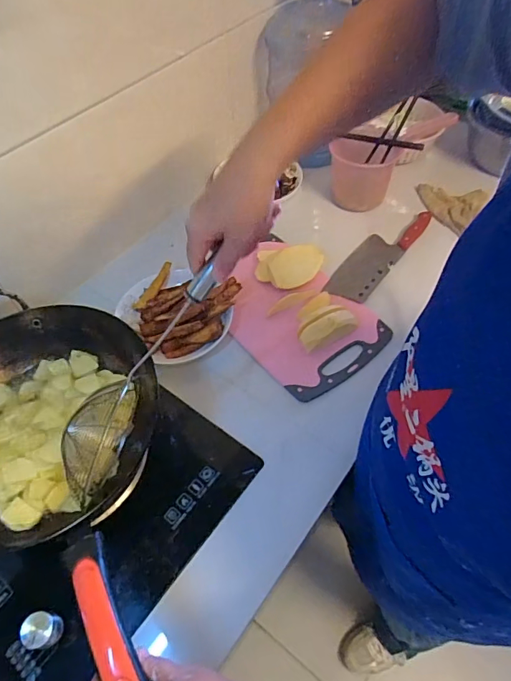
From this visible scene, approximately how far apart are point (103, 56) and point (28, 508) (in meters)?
0.653

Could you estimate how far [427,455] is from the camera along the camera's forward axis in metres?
0.341

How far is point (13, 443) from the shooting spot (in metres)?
0.569

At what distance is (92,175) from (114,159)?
0.165 feet

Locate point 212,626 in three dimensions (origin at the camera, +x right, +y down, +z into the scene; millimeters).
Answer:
(-50, 333, 509)

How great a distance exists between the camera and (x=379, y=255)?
83.6 cm

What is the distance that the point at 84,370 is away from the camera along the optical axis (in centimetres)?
63.6

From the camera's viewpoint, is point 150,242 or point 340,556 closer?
point 150,242

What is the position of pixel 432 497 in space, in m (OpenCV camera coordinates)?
(0.137, 0.122, 0.340)

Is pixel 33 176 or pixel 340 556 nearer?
pixel 33 176

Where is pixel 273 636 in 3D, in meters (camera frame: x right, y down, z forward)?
(0.045, 0.722, 1.066)

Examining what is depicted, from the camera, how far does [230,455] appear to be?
2.090 ft

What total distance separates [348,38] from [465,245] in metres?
0.192

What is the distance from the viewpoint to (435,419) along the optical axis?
0.329 meters

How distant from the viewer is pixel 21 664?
49.8cm

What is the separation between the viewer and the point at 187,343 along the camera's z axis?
0.722 meters

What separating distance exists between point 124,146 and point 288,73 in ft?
1.327

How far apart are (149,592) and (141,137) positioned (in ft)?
2.381

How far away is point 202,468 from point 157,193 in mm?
571

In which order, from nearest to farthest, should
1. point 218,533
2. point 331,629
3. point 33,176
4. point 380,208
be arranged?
1. point 218,533
2. point 33,176
3. point 380,208
4. point 331,629

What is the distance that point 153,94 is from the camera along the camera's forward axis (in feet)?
2.504

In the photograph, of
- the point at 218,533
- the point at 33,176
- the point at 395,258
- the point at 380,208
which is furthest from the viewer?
the point at 380,208

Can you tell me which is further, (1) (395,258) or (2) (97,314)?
(1) (395,258)
